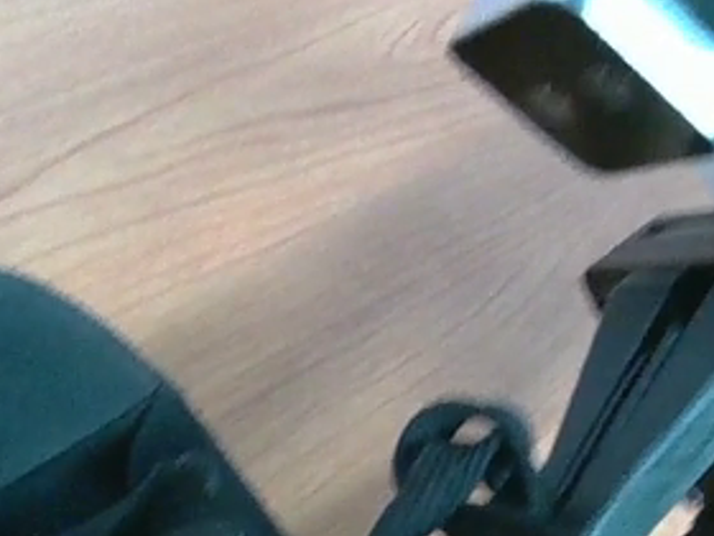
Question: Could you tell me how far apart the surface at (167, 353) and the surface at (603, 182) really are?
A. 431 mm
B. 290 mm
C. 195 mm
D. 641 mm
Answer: C

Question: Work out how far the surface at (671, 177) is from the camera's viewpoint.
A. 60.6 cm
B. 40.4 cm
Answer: B

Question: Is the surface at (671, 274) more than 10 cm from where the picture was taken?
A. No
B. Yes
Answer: B

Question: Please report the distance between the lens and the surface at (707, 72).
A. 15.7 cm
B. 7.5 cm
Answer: A

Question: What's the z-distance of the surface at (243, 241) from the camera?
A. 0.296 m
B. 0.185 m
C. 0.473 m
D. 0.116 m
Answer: A

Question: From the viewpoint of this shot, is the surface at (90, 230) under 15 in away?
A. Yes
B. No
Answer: A

